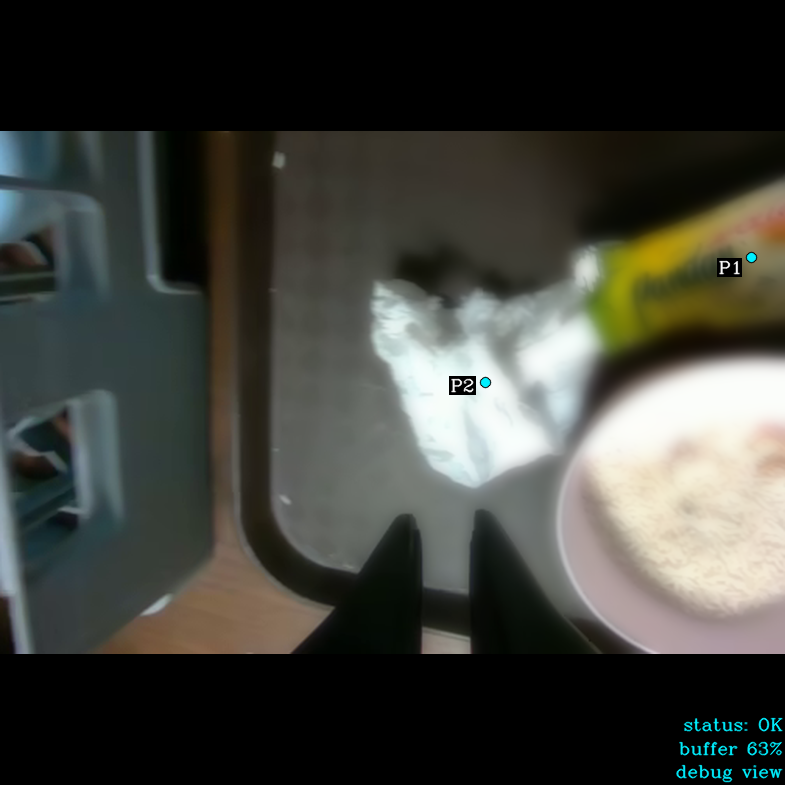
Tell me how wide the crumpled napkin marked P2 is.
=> 3.2 in.
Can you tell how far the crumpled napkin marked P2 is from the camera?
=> 7.8 in.
